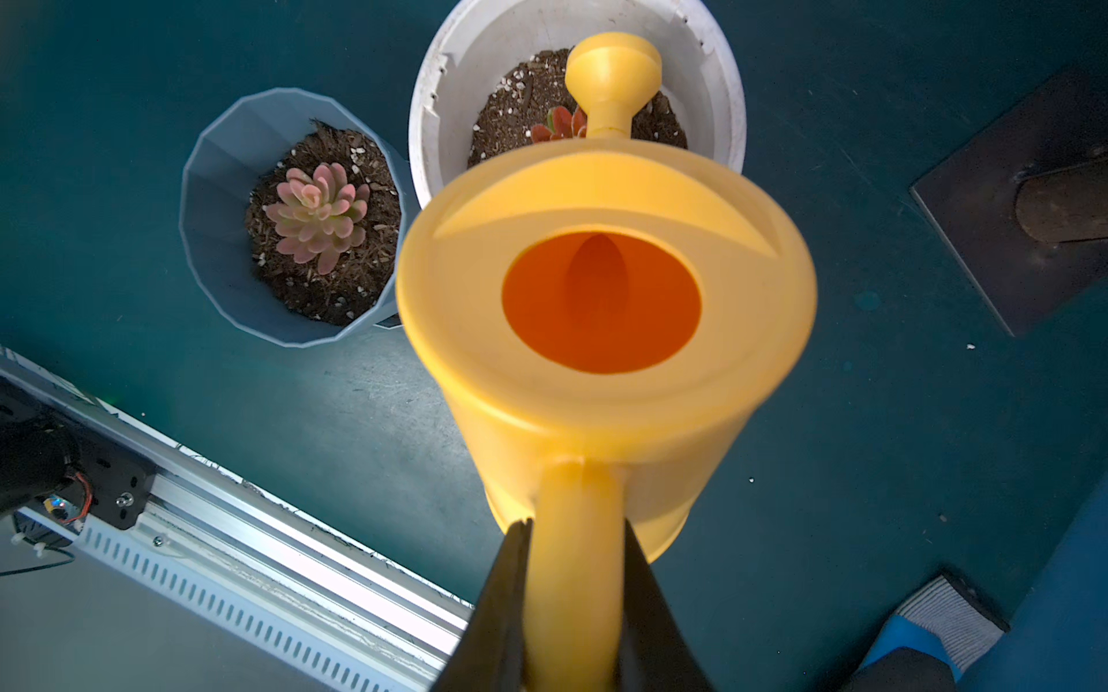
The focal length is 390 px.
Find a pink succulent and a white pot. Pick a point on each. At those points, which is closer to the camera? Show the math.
Pink succulent: pixel (321, 210), depth ≈ 24.5 cm
White pot: pixel (490, 34), depth ≈ 20.8 cm
Comparison: 20.8 < 24.5
Answer: white pot
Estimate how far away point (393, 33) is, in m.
0.338
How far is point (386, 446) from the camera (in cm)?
37.3
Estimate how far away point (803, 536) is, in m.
0.355
